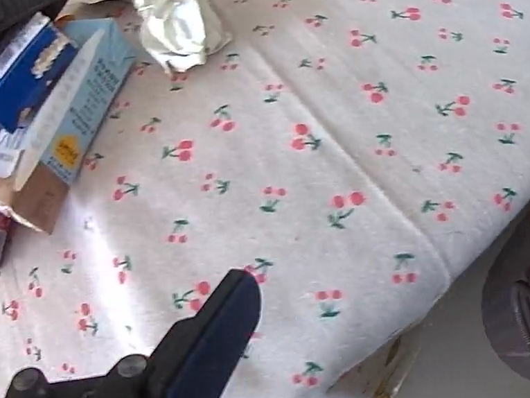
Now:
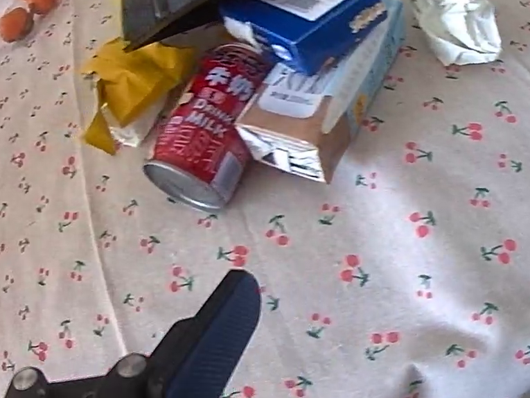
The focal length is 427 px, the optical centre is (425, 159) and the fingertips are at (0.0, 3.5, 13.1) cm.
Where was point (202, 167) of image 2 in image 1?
out of view
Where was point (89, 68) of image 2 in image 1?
out of view
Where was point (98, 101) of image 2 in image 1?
out of view
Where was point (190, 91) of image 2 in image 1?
out of view
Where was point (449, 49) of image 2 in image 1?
[158, 59]
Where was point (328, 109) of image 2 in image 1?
[20, 165]
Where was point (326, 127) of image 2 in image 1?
[18, 185]
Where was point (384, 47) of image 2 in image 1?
[96, 76]
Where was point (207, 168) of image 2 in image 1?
out of view
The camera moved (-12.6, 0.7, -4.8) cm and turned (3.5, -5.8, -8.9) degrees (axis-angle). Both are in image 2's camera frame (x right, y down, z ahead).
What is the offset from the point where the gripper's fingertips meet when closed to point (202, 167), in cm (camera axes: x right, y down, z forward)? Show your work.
In image 1: out of view, so can't triangulate
Depth by eye ≈ 18.3 cm
Right of the camera ≈ -10.6 cm
Down from the camera ≈ 0.4 cm
Offset = (right, down, depth) − fingertips = (-10.6, 0.4, 18.3) − (0.0, 3.5, 13.1) = (-10.6, -3.1, 5.2) cm
Between the fingers? no
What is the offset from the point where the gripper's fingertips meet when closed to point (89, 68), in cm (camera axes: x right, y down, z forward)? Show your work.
In image 1: out of view, so can't triangulate
Depth by eye ≈ 21.8 cm
Right of the camera ≈ -22.9 cm
Down from the camera ≈ -6.1 cm
Offset = (right, down, depth) − fingertips = (-22.9, -6.1, 21.8) − (0.0, 3.5, 13.1) = (-22.9, -9.6, 8.7) cm
Between the fingers? no
